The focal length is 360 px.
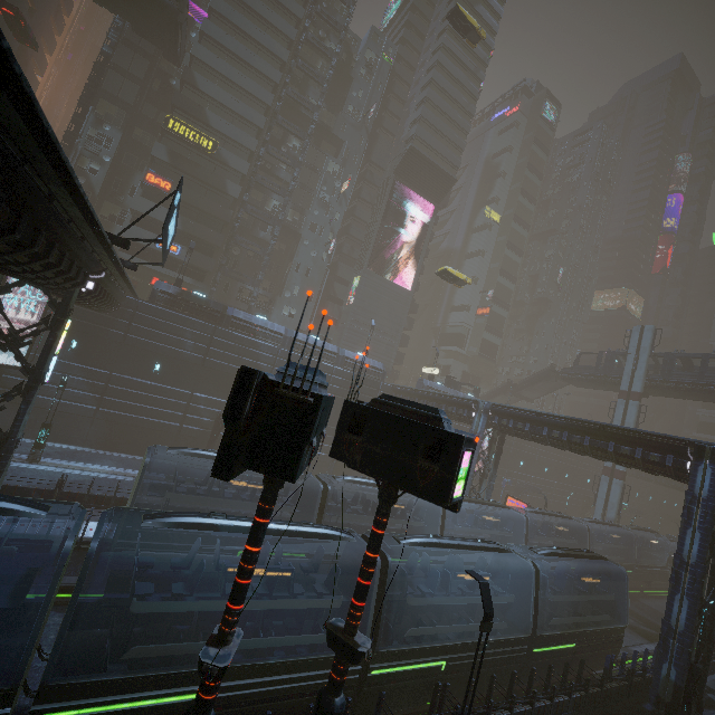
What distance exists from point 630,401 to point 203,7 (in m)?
66.4

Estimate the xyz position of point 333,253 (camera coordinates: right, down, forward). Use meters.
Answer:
(-3.36, -14.59, 49.94)

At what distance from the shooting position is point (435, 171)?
52.8 m

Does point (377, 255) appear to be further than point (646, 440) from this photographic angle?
Yes

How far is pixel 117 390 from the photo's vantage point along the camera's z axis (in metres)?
27.8

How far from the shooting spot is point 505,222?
7406 cm

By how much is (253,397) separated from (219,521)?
22.5ft

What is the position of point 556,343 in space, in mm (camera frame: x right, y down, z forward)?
(43230, -3027, 77500)

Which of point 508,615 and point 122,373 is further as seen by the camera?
point 122,373

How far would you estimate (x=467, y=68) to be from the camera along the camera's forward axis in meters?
54.5

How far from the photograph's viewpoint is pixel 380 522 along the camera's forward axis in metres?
6.97

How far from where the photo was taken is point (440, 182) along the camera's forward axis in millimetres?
54031

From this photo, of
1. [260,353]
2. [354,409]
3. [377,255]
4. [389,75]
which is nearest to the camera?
[354,409]

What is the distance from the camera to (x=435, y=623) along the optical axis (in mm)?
13148

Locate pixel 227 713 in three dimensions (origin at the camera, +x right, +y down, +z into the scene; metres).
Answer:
(-3.29, 8.99, 9.03)

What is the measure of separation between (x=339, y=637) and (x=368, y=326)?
150 feet

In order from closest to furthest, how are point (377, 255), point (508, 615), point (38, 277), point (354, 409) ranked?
point (354, 409), point (38, 277), point (508, 615), point (377, 255)

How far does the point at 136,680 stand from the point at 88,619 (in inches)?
112

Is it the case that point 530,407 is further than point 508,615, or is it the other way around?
point 530,407

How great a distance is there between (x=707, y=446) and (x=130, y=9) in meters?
55.6

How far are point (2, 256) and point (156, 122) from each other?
133 feet

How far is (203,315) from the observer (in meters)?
31.2

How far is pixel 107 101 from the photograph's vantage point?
3575 centimetres
